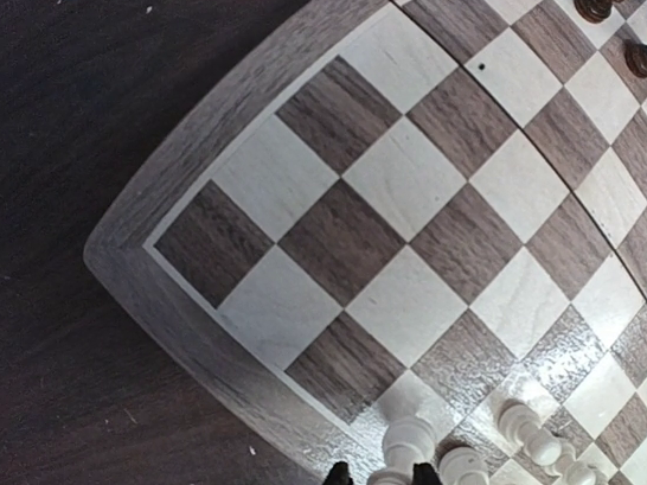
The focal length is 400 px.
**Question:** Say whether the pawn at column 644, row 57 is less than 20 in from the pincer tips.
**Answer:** yes

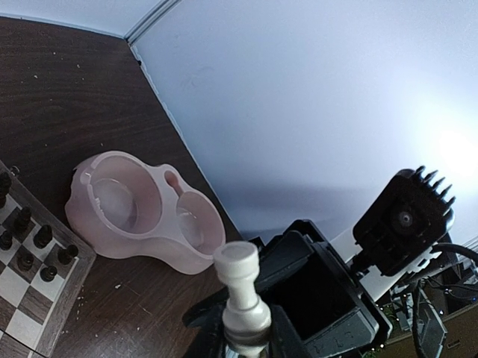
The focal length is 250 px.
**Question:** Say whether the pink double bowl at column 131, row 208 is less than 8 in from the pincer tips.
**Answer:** no

